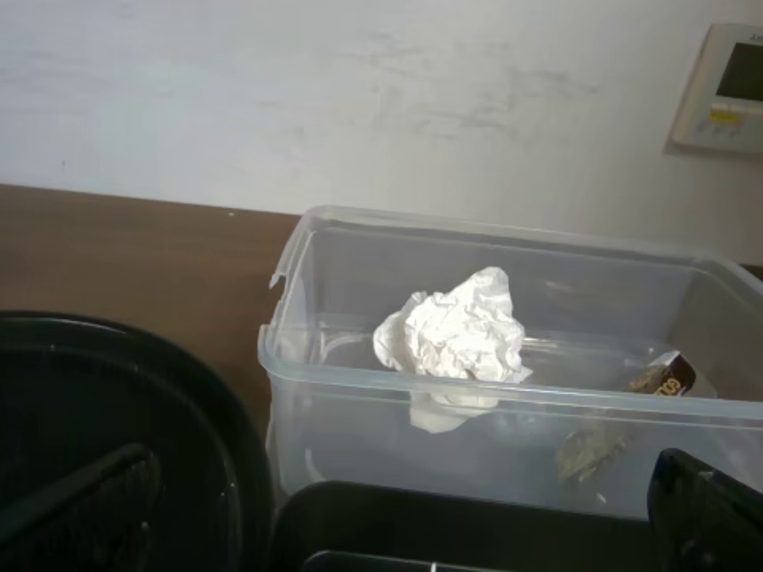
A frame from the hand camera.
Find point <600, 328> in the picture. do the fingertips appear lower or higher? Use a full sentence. The fingertips are lower in the picture.
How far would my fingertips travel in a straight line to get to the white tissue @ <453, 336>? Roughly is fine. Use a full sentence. The separation between the fingertips and the white tissue @ <453, 336> measures 23 centimeters.
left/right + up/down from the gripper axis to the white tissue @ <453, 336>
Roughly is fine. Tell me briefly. Move 3 centimeters to the right and 9 centimeters down.
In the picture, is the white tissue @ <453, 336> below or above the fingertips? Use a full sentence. In the picture, the white tissue @ <453, 336> is above the fingertips.
